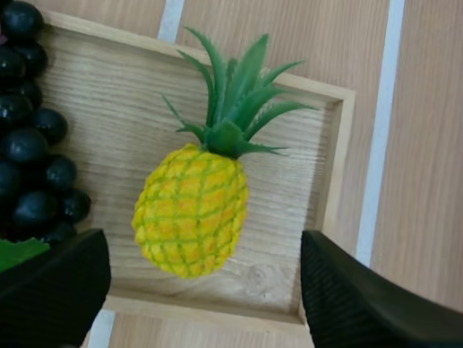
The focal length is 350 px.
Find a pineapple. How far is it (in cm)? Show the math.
Position in the image: (191, 209)
Opposite edges: (179, 275), (255, 42)
Apparent span = sqrt((255 - 179)^2 + (275 - 42)^2) = 245 px
Real span ≈ 12.0 cm
Distance = focal length * real span / apparent span = 350 * 12.0 / 245 = 17.1 cm
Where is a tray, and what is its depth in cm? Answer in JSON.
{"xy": [107, 78], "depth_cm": 22.1}
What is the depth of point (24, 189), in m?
0.173
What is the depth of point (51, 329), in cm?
8.3
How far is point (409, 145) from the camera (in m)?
0.261
